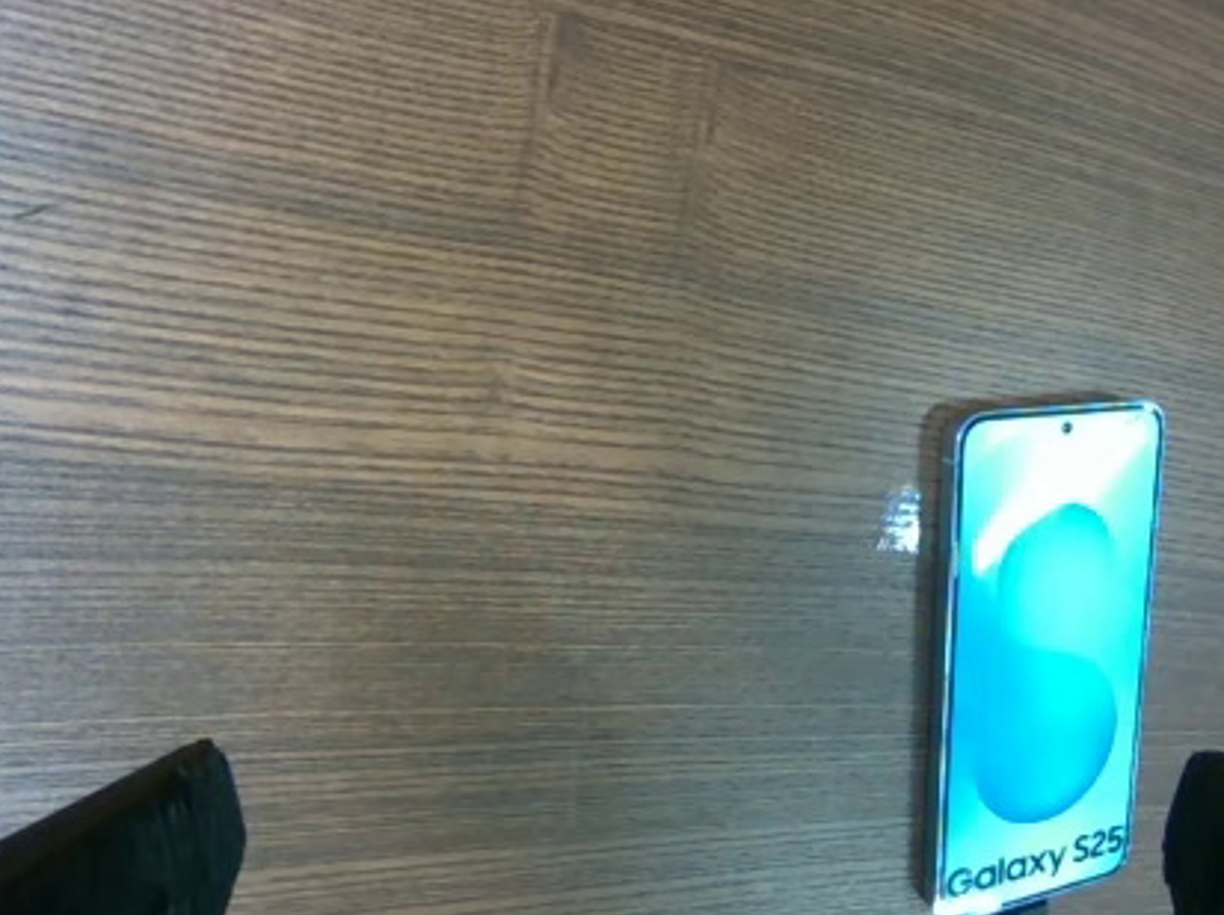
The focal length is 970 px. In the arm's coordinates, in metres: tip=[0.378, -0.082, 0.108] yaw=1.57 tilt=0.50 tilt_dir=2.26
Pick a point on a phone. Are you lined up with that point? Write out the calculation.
Phone: at (1050, 501)
Spot straight below the gripper: (488, 537)
Error right in the picture ≈ 0.147 m
Error up in the picture ≈ -0.001 m
Picture right, in the arm's axes = (cos(yaw), sin(yaw)) = (cos(1.57), sin(1.57)) = (0.001, 1.000)
Picture up, in the arm's axes = (-sin(yaw), cos(yaw)) = (-1.000, 0.001)
Move = error right * picture right + error up * picture up = 0.147 * (0.001, 1.000) + (-0.001) * (-1.000, 0.001) = (0.001, 0.147) m
Goal = tip + move = (0.378, -0.082) + (0.001, 0.147) = (0.379, 0.065) m
Length of the move = sqrt(0.001^2 + 0.147^2) = 0.147 m
Lined up (within 0.02 m)? 0.147 >= 0.02, so no
